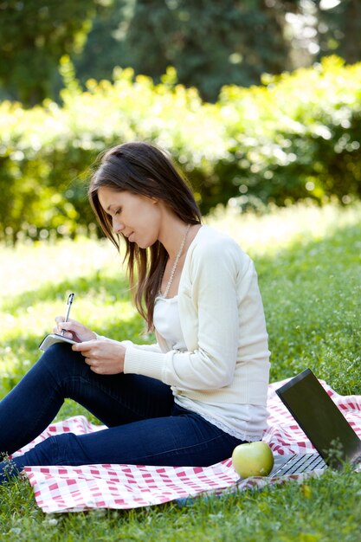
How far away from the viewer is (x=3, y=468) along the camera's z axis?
17.9ft

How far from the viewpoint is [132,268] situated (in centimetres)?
646

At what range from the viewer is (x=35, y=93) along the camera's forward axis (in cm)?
4729

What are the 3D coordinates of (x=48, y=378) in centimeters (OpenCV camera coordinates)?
(-53, 43, 563)

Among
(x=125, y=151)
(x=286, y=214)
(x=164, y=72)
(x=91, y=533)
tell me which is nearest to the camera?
(x=91, y=533)

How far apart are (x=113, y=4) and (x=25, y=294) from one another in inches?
1587

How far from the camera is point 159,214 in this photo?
5683 mm

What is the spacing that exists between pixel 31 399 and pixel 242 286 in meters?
0.99

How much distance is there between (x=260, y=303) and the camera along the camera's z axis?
541 cm

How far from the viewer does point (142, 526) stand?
4699 mm

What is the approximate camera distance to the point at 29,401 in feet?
18.3

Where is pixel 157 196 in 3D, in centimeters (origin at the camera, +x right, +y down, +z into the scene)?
(-9, -29, 557)

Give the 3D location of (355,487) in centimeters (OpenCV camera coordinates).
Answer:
(56, 69, 454)

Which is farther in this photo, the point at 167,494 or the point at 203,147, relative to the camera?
the point at 203,147

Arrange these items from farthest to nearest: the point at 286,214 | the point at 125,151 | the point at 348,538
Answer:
the point at 286,214 > the point at 125,151 > the point at 348,538

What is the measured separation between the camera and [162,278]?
609cm

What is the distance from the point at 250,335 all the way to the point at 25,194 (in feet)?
44.9

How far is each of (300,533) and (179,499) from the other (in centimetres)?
95

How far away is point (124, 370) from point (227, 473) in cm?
57

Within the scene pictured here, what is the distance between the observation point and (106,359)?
5.54 m

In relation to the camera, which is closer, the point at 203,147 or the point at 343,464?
the point at 343,464

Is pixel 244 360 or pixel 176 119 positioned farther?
pixel 176 119

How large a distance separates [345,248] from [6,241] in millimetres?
7903
